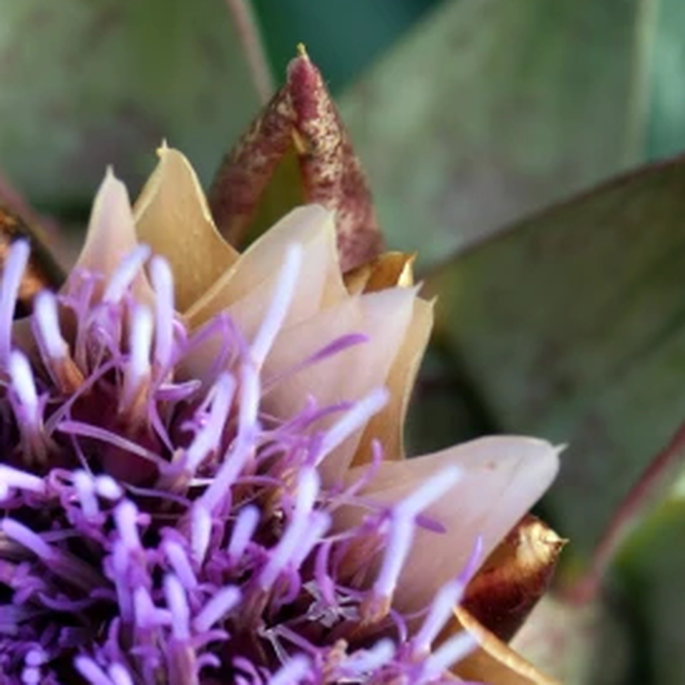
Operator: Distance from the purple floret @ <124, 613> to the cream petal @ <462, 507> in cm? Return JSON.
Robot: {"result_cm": 2.3}
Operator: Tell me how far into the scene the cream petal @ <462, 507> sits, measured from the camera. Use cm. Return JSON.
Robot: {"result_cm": 21.5}
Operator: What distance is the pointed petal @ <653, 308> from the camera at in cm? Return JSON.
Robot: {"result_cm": 23.6}
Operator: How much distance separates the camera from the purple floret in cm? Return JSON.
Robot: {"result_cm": 21.3}
